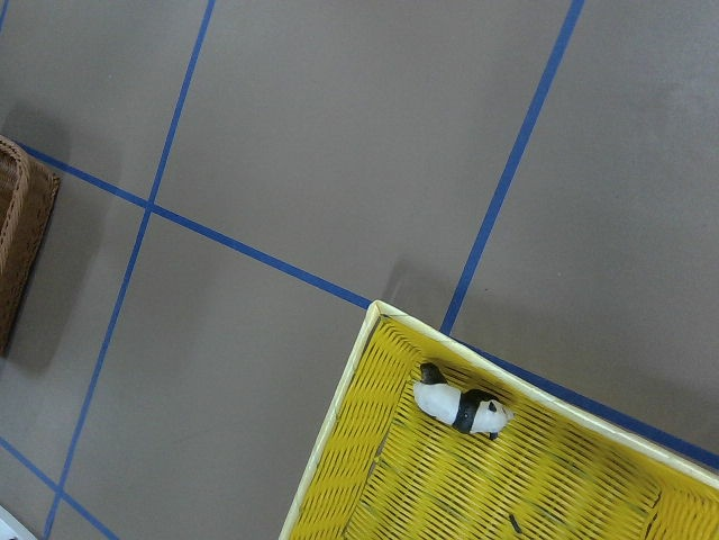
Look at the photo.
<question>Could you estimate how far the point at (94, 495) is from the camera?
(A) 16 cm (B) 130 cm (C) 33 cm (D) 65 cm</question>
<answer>(D)</answer>
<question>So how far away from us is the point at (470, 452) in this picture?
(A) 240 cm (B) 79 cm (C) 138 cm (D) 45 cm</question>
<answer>(D)</answer>
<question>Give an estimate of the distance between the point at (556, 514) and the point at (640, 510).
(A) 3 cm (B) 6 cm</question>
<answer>(B)</answer>
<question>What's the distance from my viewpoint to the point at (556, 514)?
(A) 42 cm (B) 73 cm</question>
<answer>(A)</answer>
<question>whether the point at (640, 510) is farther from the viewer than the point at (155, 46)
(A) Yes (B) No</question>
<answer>(B)</answer>
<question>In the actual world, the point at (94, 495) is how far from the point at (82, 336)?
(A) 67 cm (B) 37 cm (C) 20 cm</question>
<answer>(C)</answer>
